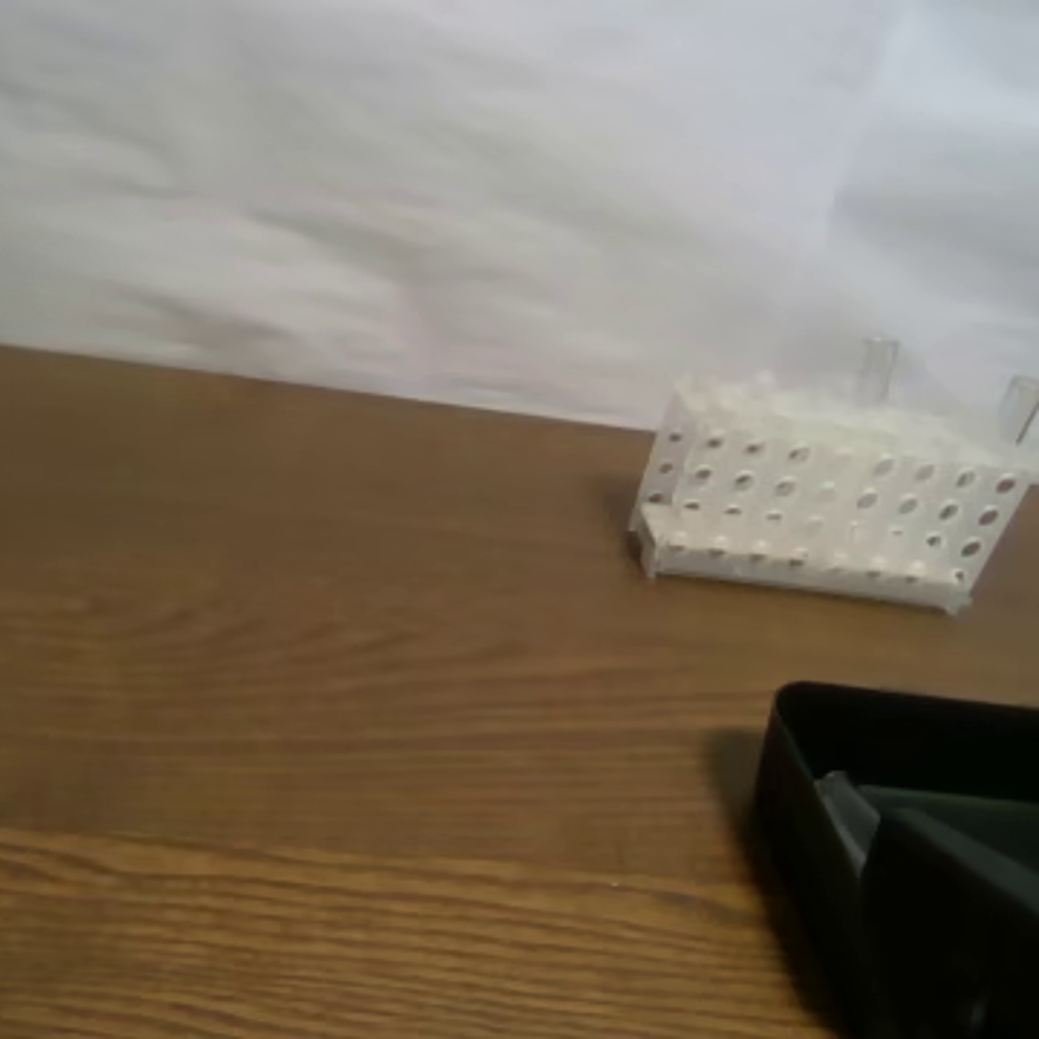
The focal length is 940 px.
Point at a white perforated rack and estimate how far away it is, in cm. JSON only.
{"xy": [812, 492], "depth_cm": 46.7}
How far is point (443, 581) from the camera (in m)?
0.453
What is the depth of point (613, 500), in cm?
55.2
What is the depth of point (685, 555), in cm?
48.2
